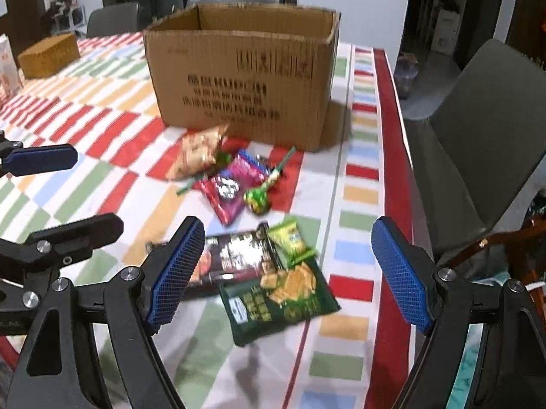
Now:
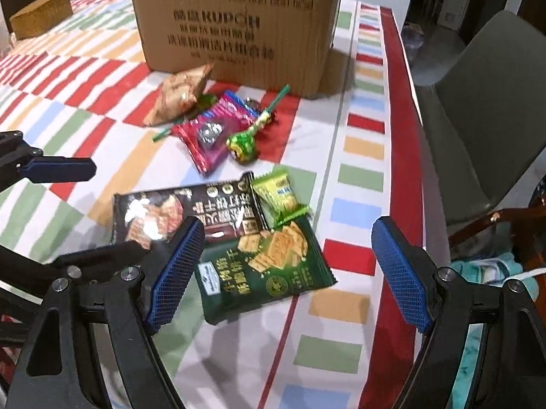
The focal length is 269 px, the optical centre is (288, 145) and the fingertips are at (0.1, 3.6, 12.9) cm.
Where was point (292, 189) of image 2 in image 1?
[301, 235]
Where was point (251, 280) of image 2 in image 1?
[272, 310]
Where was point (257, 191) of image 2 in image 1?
[272, 238]
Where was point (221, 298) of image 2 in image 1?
[248, 325]
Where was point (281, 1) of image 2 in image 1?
[284, 71]
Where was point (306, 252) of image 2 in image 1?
[315, 285]
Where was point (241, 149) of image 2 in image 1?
[256, 203]
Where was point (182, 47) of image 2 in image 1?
[196, 107]
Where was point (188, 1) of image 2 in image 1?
[201, 68]
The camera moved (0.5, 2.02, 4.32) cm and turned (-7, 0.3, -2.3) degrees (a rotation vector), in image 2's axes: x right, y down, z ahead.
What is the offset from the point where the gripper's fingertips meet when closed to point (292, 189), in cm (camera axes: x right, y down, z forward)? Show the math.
In image 1: (301, 235)
Lens distortion: too large to triangulate
Estimated depth ≈ 21.8 cm
Right of the camera = (x − centre x) × depth ÷ focal length = (292 − 288) × 21.8 ÷ 269 = 0.3 cm
Down from the camera = (y − centre y) × depth ÷ focal length = (189 − 145) × 21.8 ÷ 269 = 3.6 cm
From the fingertips = (right, down, depth) − fingertips = (0.3, 3.6, 21.8) − (0.1, 3.6, 12.9) = (0.2, 0.0, 8.9) cm
Between the fingers? no
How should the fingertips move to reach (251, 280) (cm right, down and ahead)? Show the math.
In image 1: (272, 310)
Lens distortion: noticeable, but triangulation still works here
With the camera's turn undone = (272, 310) rotated by (7, -0.3, 2.3) degrees = (266, 267)
Parallax in x = 266 − 251 = 15 px
Pixels from centre = 266 − 288 = -22 px
Depth = (focal length × move right − pixels from centre × move ahead) ÷ parallax = (269 × 0.5 − (-22) × 4.32) ÷ 15 = (134.5 − (-95.04)) ÷ 15 = 229.54 ÷ 15 = 15.3 cm
Right of the camera ≈ -2.3 cm
Down from the camera ≈ 8.5 cm
From the fingertips = (right, down, depth) − fingertips = (-2.3, 8.5, 15.3) − (0.1, 3.6, 12.9) = (-2.4, 4.9, 2.4) cm
Between the fingers? no
